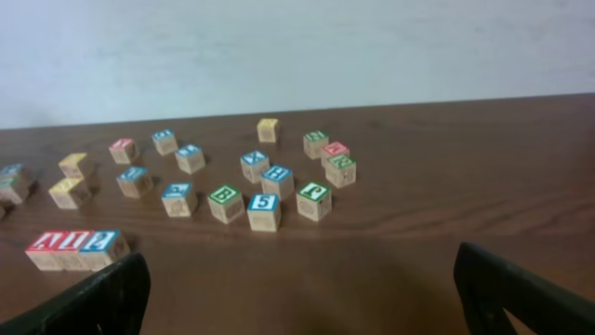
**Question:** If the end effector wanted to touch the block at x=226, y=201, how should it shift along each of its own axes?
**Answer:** The gripper should go 79mm to the left, 107mm down and 222mm forward.

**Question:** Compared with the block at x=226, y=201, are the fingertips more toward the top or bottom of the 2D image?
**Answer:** The fingertips are closer to the bottom edge than the block at x=226, y=201.

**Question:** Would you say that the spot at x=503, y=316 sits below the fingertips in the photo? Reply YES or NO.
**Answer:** YES.

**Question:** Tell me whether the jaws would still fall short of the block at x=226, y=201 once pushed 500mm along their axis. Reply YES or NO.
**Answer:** NO.

